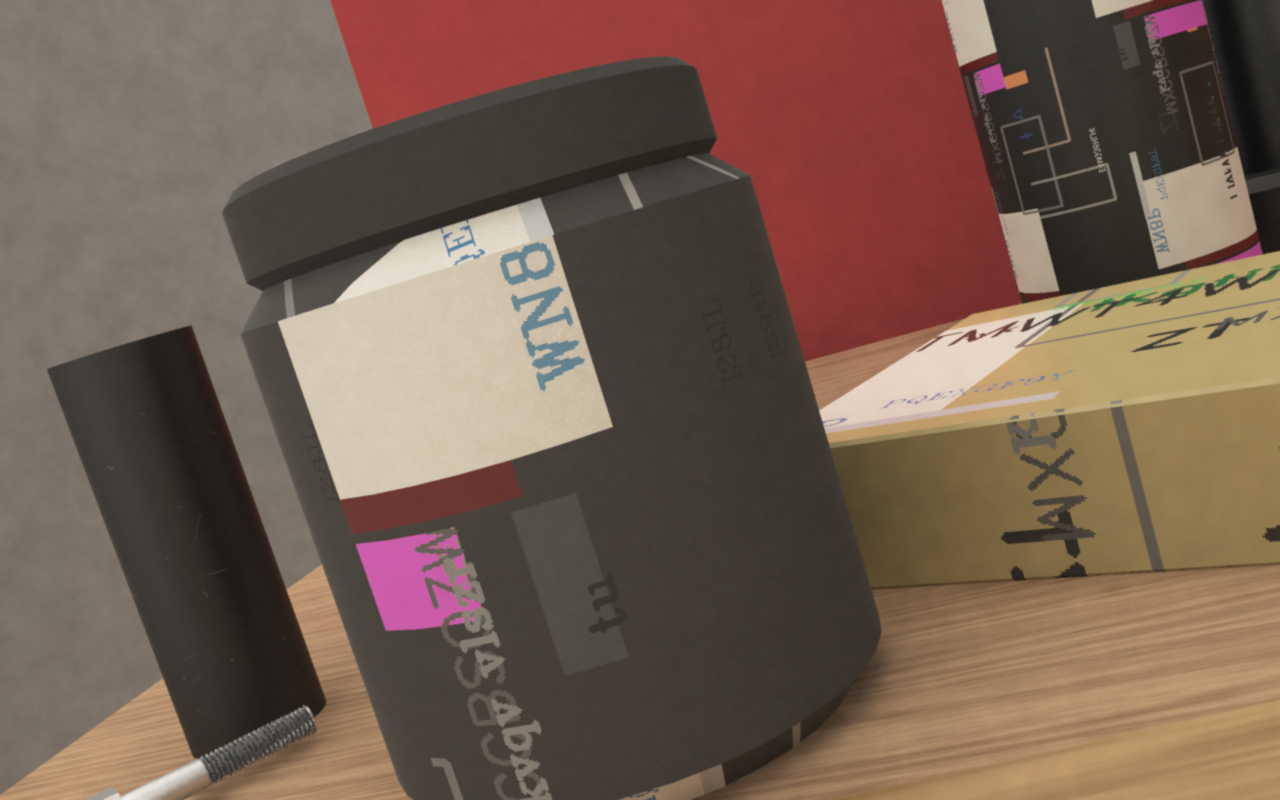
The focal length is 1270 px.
[INFO] the cylinder at column 188, row 536 depth (from camera) (metres): 0.25
[INFO] deeper of the jar at column 556, row 441 and the bolt at column 222, row 760: bolt
[INFO] extra depth of point column 252, row 123 over point column 1138, row 354 (metres): 2.21
